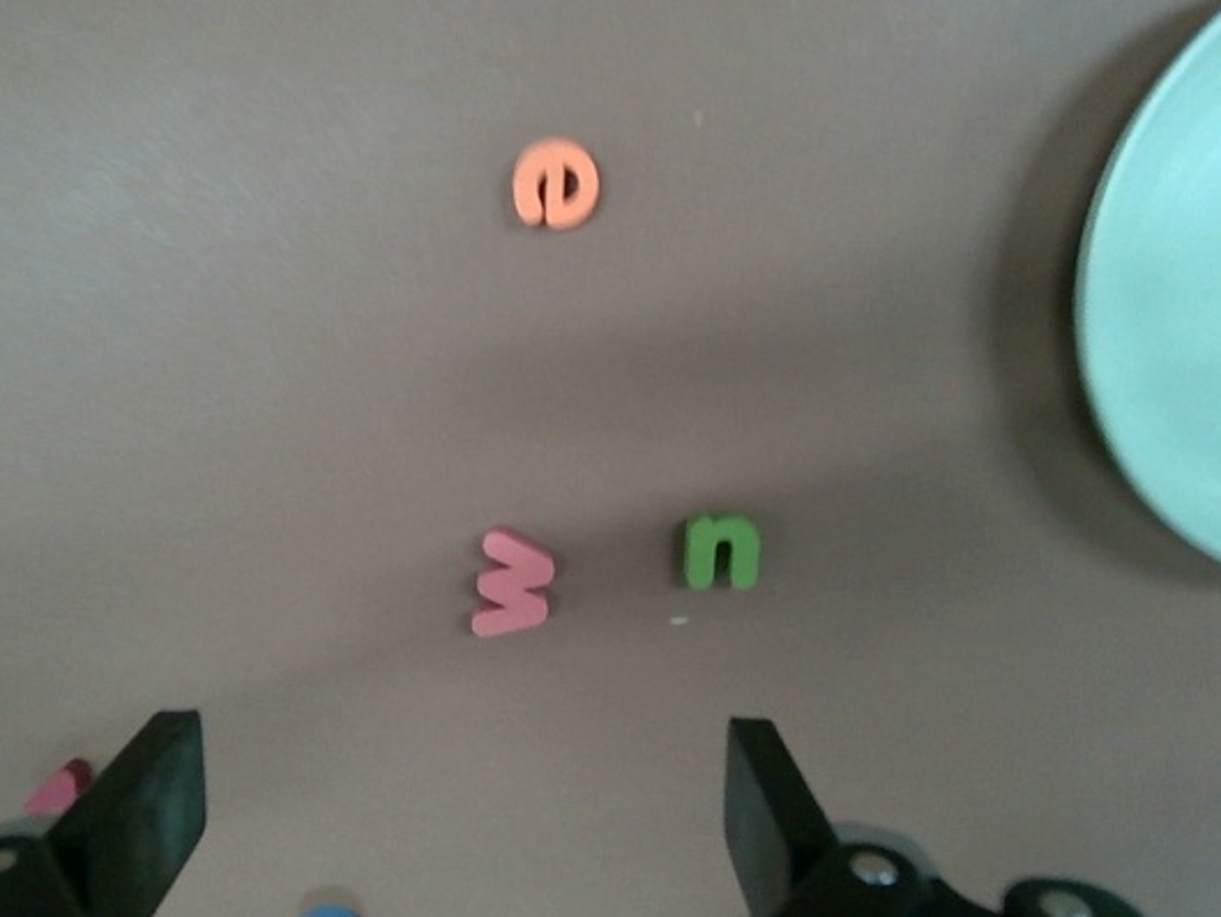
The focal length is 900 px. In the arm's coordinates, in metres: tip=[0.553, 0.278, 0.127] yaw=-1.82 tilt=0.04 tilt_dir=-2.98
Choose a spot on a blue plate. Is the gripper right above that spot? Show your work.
Blue plate: at (1166, 316)
Spot straight below the gripper: (487, 538)
Error right in the picture ≈ 0.219 m
Error up in the picture ≈ 0.069 m
Picture right, in the arm's axes = (cos(yaw), sin(yaw)) = (cos(-1.82), sin(-1.82)) = (-0.247, -0.969)
Picture up, in the arm's axes = (-sin(yaw), cos(yaw)) = (0.969, -0.247)
Move = error right * picture right + error up * picture up = 0.219 * (-0.247, -0.969) + 0.069 * (0.969, -0.247) = (0.013, -0.229) m
Target = tip + move = (0.553, 0.278) + (0.013, -0.229) = (0.566, 0.049) m
Distance to move = sqrt(0.013^2 + (-0.229)^2) = 0.229 m
Lined up (within 0.02 m)? 0.229 >= 0.02, so no
